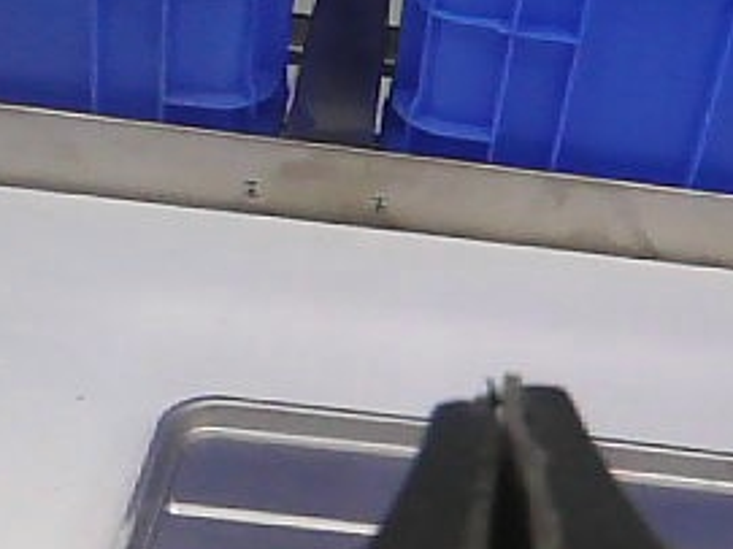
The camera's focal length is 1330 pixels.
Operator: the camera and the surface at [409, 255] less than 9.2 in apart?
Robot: no
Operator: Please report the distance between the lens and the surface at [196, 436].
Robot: It's about 17.7 in away.
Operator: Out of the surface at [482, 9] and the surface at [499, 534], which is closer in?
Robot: The closer one is the surface at [499, 534].
